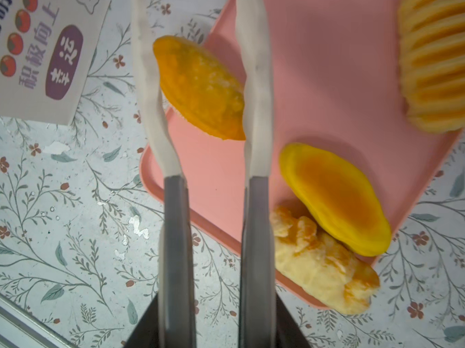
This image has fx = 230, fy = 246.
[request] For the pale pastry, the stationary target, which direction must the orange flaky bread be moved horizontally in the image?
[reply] right
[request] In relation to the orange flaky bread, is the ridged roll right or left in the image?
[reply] right
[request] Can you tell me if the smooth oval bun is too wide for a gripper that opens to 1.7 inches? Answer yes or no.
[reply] yes
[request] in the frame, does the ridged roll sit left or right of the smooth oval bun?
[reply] right
